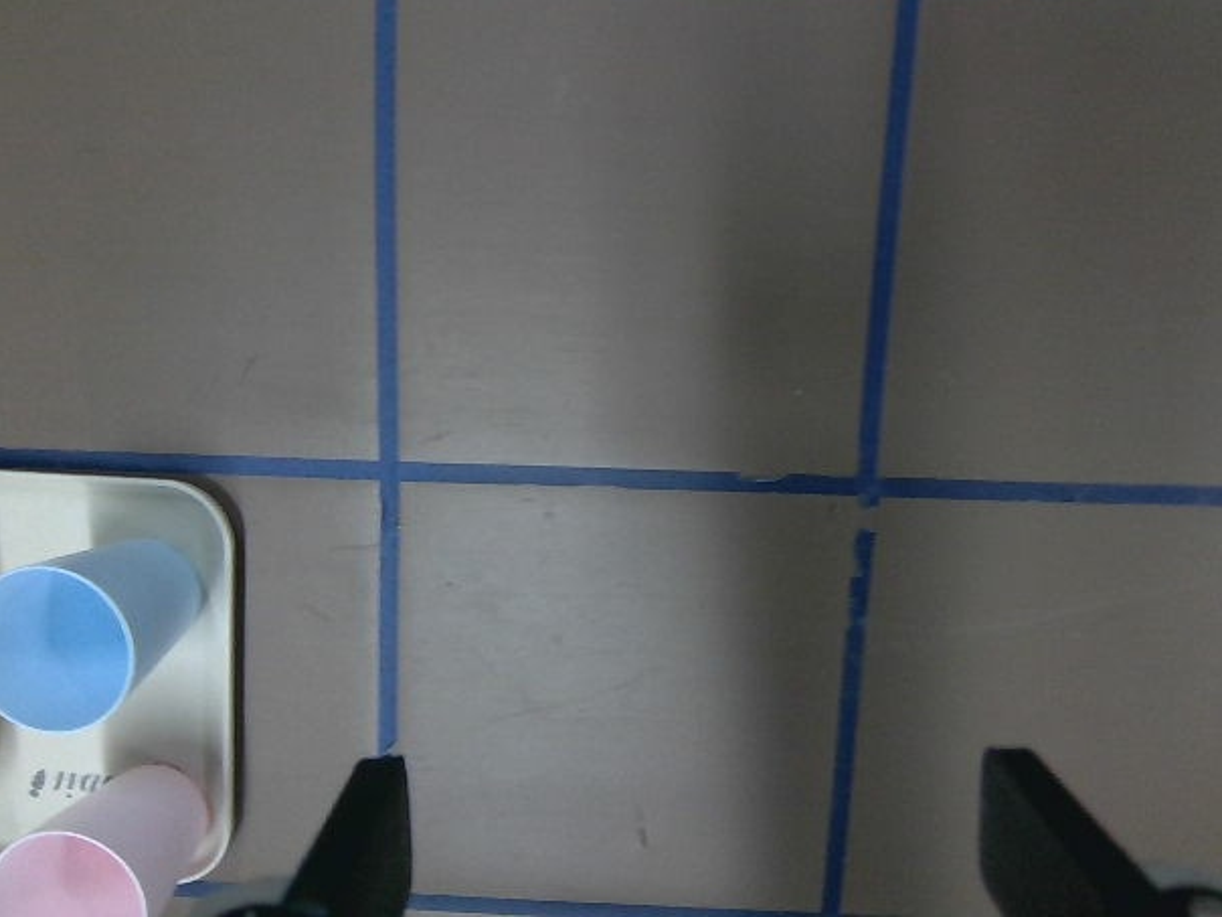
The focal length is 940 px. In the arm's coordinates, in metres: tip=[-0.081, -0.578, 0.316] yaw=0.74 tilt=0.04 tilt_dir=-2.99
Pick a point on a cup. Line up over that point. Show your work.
Cup: pixel (65, 634)
Spot straight below the gripper: (667, 490)
Error right in the image ~ -0.298 m
Error up in the image ~ -0.062 m
Image right, in the arm's axes = (cos(yaw), sin(yaw)) = (cos(0.74), sin(0.74)) = (0.738, 0.674)
Image up, in the arm's axes = (-sin(yaw), cos(yaw)) = (-0.674, 0.738)
Move = error right * image right + error up * image up = -0.298 * (0.738, 0.674) + (-0.062) * (-0.674, 0.738) = (-0.178, -0.247) m
New position = tip + move = (-0.081, -0.578) + (-0.178, -0.247) = (-0.259, -0.825) m
Distance to move = sqrt((-0.178)**2 + (-0.247)**2) = 0.304 m
Lined up to begin with (within 0.02 m)? 0.304 >= 0.02, so no
